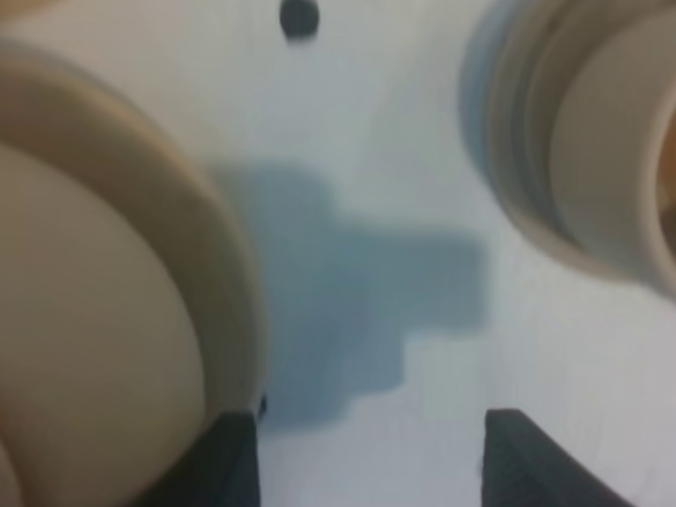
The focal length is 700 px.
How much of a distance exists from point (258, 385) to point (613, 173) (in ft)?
0.268

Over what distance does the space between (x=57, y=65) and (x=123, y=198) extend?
2.7 centimetres

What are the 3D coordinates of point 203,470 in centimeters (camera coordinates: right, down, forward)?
(-1.8, 3.0, 9.8)

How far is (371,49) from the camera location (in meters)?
0.136

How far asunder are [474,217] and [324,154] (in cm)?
3.4

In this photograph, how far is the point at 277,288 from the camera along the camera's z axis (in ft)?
0.482

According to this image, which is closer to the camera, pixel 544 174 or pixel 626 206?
pixel 626 206

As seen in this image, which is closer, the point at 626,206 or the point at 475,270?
the point at 626,206

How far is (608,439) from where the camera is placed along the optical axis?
16.3 centimetres

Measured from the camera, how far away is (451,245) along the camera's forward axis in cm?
14.8

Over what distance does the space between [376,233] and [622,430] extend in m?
0.076

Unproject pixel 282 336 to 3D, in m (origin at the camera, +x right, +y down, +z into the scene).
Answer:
(-0.012, 0.018, 0.150)

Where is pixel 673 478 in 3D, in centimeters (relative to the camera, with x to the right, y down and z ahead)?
(8.0, 5.4, 16.7)

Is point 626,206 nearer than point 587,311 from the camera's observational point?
Yes

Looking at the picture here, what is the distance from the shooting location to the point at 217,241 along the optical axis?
0.139 m

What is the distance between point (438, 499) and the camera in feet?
0.535

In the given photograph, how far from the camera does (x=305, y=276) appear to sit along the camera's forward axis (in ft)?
0.481

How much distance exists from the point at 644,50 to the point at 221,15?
7.6 cm

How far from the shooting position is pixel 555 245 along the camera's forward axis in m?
0.148

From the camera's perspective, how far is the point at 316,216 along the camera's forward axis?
0.144 m

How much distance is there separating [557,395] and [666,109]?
7.5 centimetres
